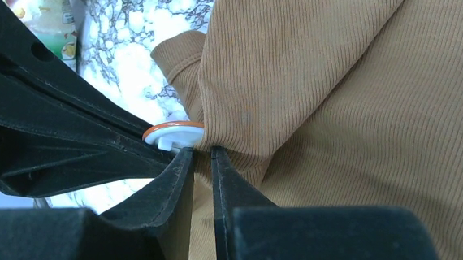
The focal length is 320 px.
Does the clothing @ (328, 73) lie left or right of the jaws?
Right.
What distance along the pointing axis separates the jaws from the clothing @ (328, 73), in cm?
About 2.3 centimetres.
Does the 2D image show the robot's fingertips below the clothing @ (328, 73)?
Yes.
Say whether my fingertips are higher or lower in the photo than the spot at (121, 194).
Higher.
